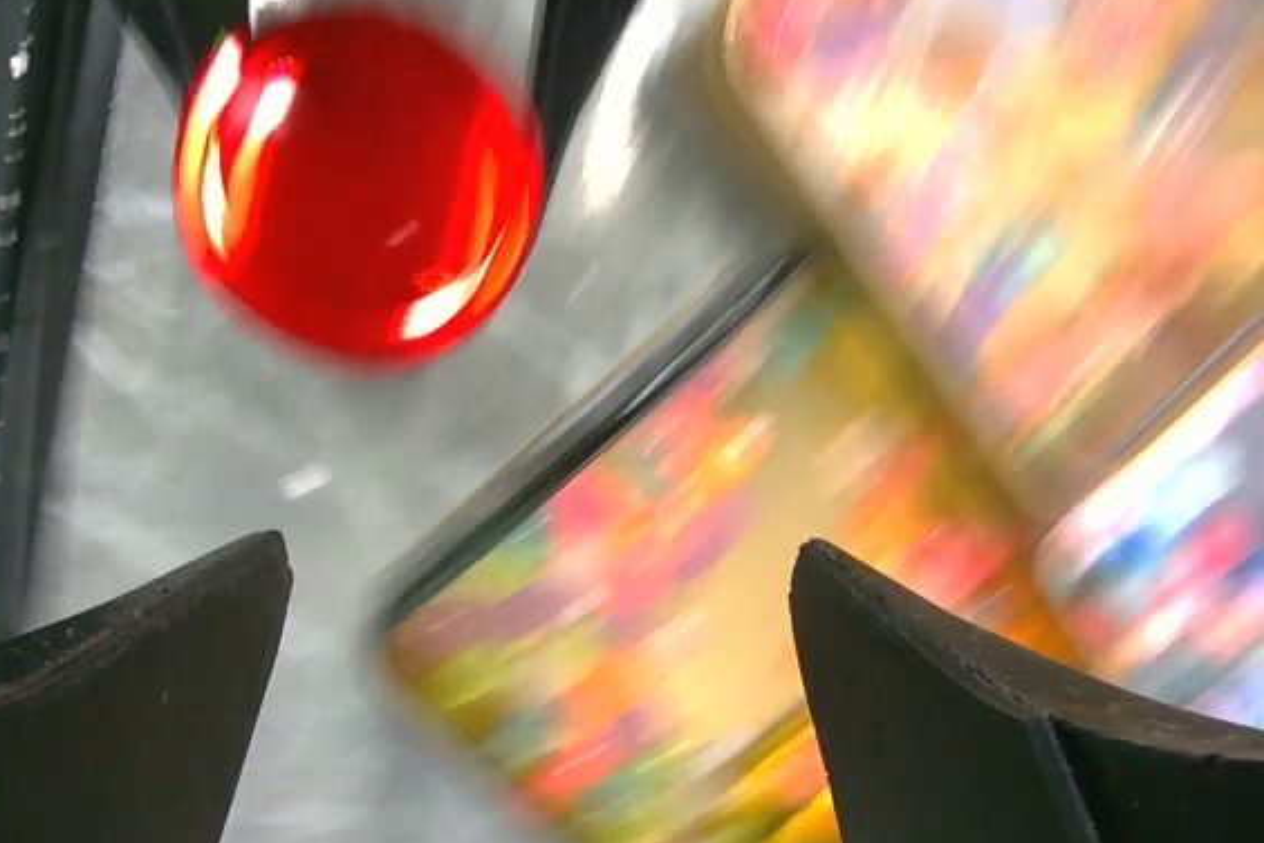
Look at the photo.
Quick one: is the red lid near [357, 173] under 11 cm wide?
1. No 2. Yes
2.
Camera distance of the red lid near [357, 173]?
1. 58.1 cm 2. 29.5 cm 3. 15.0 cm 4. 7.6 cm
3.
